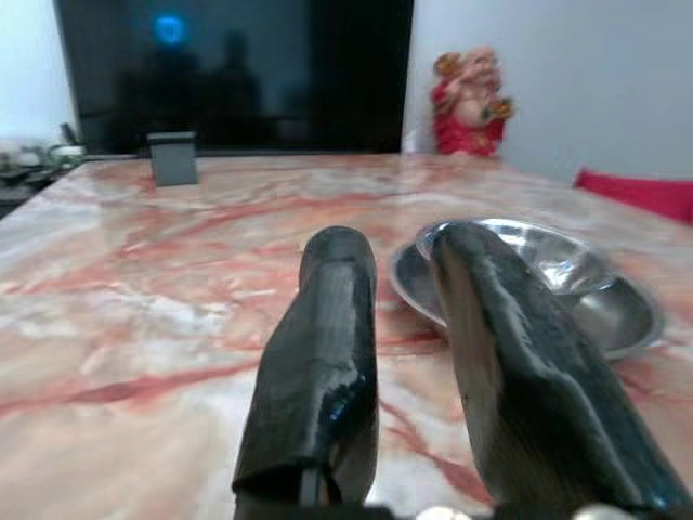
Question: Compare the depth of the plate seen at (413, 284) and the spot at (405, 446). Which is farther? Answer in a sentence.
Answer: The more distant is the plate seen at (413, 284).

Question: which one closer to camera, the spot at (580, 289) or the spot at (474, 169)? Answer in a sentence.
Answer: The spot at (580, 289) is nearer the lens.

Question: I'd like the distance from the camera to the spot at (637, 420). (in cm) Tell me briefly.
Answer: 7 cm.

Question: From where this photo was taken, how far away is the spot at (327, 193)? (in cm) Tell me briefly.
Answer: Roughly 71 cm from the viewpoint.

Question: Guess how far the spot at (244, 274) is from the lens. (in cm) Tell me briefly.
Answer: 42 cm or so.

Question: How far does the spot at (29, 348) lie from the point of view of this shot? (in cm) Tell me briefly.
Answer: Approximately 30 cm.

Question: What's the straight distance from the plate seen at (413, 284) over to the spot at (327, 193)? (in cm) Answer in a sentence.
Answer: They're about 38 cm apart.

